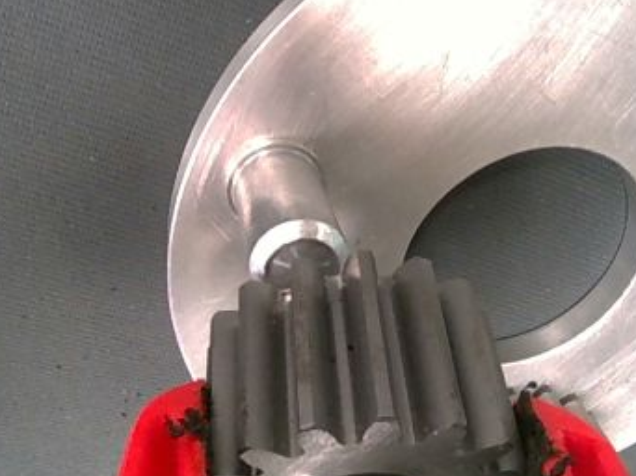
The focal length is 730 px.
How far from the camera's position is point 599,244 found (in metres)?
0.153

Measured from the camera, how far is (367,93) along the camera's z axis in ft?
0.388

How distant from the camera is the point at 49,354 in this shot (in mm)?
143

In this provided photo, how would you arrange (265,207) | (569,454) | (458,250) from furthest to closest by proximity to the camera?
(458,250) → (265,207) → (569,454)

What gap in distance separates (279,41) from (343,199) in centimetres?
3.1

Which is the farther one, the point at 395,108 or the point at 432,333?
the point at 395,108

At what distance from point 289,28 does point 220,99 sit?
0.015 metres

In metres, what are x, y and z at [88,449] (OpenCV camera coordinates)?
(-0.051, 0.047, 0.160)

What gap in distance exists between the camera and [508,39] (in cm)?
11.7

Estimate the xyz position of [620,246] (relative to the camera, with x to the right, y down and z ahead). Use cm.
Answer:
(6.3, 0.2, 15.4)

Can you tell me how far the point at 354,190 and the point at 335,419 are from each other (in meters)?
0.056

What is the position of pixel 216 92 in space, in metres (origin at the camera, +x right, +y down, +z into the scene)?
(-0.016, -0.023, 0.116)

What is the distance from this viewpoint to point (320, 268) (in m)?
0.103

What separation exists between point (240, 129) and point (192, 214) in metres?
0.018

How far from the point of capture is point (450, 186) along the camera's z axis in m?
0.132

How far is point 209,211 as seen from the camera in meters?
0.125

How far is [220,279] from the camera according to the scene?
133mm

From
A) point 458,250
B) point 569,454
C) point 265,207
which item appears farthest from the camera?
point 458,250

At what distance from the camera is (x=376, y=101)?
4.70 inches

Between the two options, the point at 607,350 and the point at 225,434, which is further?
the point at 607,350

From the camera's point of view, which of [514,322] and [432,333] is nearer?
[432,333]

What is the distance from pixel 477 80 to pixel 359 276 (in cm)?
4.8

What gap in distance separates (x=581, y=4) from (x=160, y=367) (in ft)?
0.341
